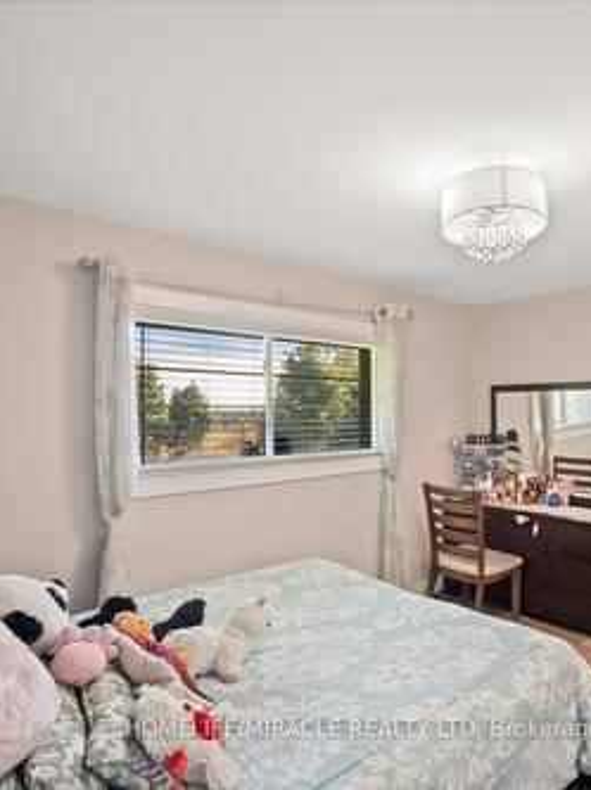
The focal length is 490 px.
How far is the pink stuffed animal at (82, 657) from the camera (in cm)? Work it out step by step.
Opposite edges: (49, 655), (116, 655)
Actual span ~ 17.1 cm
Apparent span = 116 - 49 = 67 px
Depth = focal length * actual span / apparent span = 490 * 17.1 / 67 = 125.1 cm
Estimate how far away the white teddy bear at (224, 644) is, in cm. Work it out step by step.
Opposite edges: (164, 645), (269, 599)
Actual span ~ 37.0 cm
Apparent span = sqrt((269 - 164)**2 + (645 - 599)**2) = 115 px
Depth = focal length * actual span / apparent span = 490 * 37.0 / 115 = 157.7 cm
